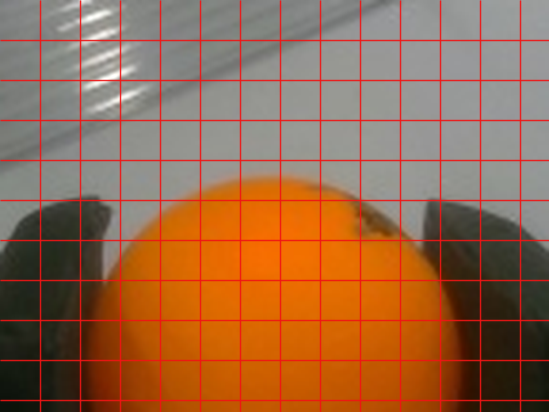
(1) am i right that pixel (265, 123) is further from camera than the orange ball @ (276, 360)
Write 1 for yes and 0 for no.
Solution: 1
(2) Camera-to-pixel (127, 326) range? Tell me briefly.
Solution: From the lens, pixel (127, 326) is about 3.2 inches away.
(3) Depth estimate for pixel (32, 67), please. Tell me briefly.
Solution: Measured from the camera, pixel (32, 67) is 10.1 inches away.
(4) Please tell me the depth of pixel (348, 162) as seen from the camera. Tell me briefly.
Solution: Pixel (348, 162) is at a depth of 9.2 inches.
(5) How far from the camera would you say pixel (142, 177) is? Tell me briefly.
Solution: The range from the camera to pixel (142, 177) is 9.1 inches.
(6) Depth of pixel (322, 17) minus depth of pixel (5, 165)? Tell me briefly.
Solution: From the viewpoint, pixel (322, 17) is farther than pixel (5, 165) by approximately 1.5 inches.
